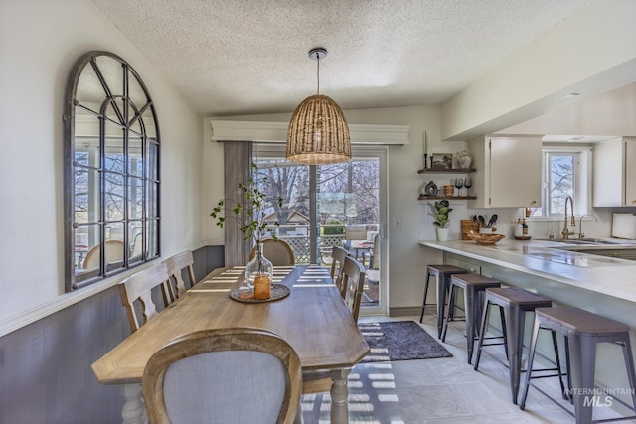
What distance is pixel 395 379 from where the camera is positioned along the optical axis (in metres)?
2.27

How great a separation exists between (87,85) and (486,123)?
9.94ft

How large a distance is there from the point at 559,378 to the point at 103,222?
2.97 meters

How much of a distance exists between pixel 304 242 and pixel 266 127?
1370 millimetres

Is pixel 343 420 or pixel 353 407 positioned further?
pixel 353 407

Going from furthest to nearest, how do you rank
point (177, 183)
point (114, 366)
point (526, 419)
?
point (177, 183)
point (526, 419)
point (114, 366)

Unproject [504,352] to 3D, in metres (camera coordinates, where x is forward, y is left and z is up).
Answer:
(2.67, -1.66, -1.24)

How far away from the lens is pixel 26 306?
3.60ft

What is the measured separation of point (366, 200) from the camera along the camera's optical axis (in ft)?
11.8

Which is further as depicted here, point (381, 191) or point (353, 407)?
point (381, 191)

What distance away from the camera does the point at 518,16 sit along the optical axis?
1885 millimetres

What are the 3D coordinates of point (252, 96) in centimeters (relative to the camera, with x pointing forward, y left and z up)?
(290, 63, 111)

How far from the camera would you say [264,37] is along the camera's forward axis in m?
1.93

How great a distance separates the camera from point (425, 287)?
10.8 ft

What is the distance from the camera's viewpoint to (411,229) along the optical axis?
361 cm

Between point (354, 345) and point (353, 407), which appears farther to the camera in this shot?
point (353, 407)

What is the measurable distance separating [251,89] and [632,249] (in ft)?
13.3

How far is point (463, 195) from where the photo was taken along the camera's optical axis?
359 centimetres

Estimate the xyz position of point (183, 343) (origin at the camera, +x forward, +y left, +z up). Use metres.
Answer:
(0.70, 0.32, -0.31)

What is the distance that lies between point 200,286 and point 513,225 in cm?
356

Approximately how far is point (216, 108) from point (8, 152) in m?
2.27

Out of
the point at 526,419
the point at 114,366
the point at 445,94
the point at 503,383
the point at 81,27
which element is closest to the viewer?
the point at 114,366

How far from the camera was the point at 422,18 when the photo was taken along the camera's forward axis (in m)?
1.86
